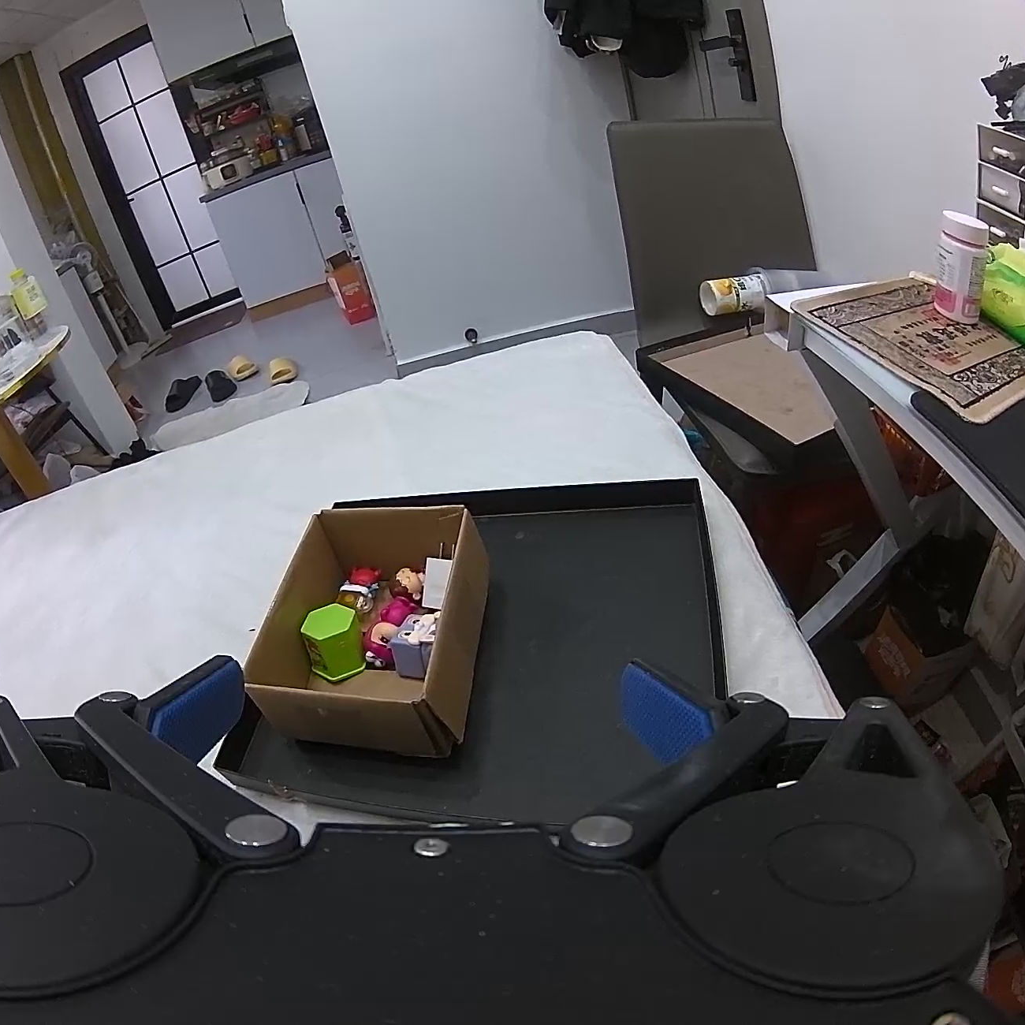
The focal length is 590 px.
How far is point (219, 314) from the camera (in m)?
3.264
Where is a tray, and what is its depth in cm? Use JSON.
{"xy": [600, 578], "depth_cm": 54.5}
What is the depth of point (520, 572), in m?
0.578
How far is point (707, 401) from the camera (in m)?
0.707
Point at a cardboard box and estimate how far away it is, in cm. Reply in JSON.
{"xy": [381, 710], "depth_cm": 40.3}
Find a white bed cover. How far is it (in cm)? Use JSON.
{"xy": [136, 574], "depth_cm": 75.6}
